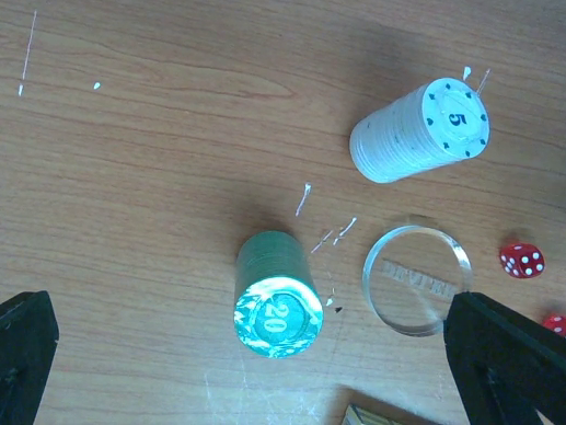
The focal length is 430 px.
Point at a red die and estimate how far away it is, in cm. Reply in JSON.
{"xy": [520, 260], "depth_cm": 23.5}
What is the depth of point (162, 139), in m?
0.232
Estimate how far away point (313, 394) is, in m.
0.237
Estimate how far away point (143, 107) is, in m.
0.232
